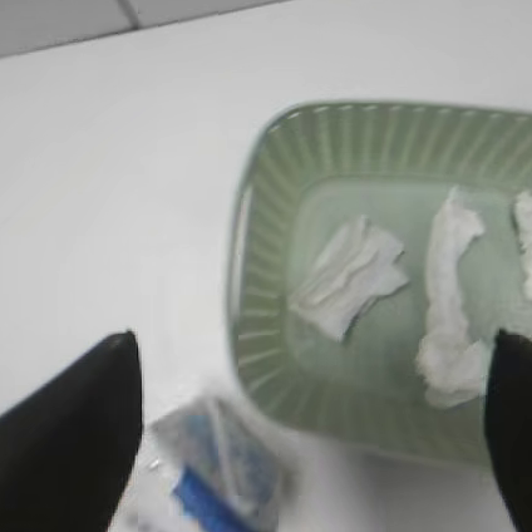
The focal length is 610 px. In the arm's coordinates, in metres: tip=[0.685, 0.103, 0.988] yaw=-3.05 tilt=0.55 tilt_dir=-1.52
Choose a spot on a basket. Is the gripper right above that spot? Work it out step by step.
Basket: at (275, 260)
Where the gripper would land: (296, 352)
Gap right in the image ≈ -0.013 m
Gap up in the image ≈ 0.049 m
Image right, in the arm's axes = (cos(yaw), sin(yaw)) = (cos(-3.05), sin(-3.05)) = (-0.996, -0.091)
Image up, in the arm's axes = (-sin(yaw), cos(yaw)) = (0.091, -0.996)
Move = gap right × image right + gap up × image up = -0.013 × (-0.996, -0.091) + 0.049 × (0.091, -0.996) = (0.017, -0.048) m
Goal = tip + move = (0.685, 0.103) + (0.017, -0.048) = (0.702, 0.055) m
Distance to move = √(0.017² + (-0.048)²) = 0.051 m
Lined up (within 0.02 m)? 0.051 ≥ 0.02, so no
